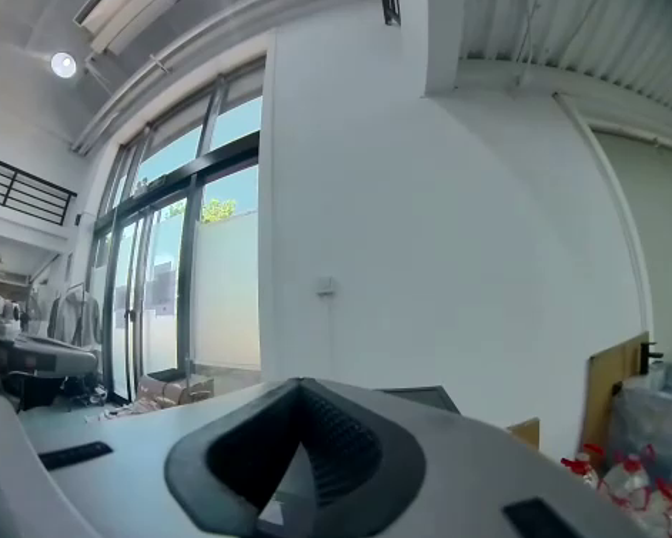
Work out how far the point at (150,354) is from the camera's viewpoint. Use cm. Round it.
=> Around 169 centimetres
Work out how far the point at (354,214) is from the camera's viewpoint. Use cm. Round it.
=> Around 113 centimetres
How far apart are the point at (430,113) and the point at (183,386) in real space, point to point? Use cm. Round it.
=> Around 230 centimetres
